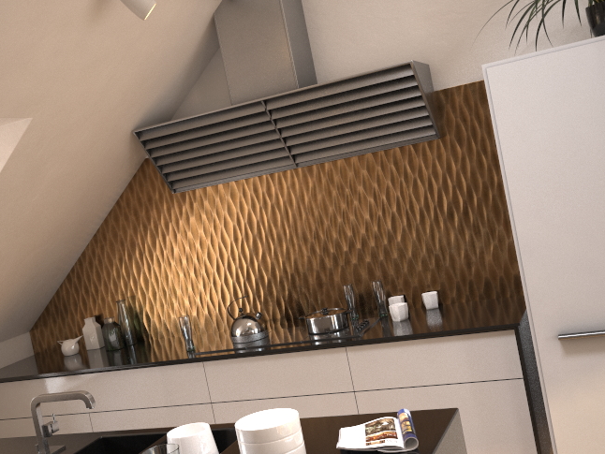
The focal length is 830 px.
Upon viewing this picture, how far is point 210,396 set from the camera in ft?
13.6

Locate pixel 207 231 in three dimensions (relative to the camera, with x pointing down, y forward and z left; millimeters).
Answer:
(27, 4711, 543)

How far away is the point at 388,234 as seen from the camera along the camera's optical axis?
4.35m

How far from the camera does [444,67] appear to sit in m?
4.15

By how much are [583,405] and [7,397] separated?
3054 mm

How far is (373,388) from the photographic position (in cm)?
384

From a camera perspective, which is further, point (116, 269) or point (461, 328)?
point (116, 269)

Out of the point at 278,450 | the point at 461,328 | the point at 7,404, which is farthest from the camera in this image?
the point at 7,404

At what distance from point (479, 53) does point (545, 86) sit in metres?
0.88

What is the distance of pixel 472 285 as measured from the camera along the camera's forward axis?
4.23 metres

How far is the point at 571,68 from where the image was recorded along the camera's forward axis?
3219 millimetres

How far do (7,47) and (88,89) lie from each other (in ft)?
2.30

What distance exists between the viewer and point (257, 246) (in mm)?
4617

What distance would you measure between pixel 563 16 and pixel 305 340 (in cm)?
190

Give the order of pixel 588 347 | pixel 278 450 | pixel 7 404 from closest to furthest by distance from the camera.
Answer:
pixel 278 450
pixel 588 347
pixel 7 404

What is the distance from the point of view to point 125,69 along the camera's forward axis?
153 inches

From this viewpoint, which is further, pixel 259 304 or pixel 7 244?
pixel 259 304

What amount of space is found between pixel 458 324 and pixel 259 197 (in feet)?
4.50

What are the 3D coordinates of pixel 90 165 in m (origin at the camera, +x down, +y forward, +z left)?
(-0.32, 4.28, 1.11)

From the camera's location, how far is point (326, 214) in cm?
445

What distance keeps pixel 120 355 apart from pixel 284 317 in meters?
0.95

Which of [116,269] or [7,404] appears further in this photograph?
[116,269]

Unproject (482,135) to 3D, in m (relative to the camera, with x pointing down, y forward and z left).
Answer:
(-0.45, 4.13, -0.88)
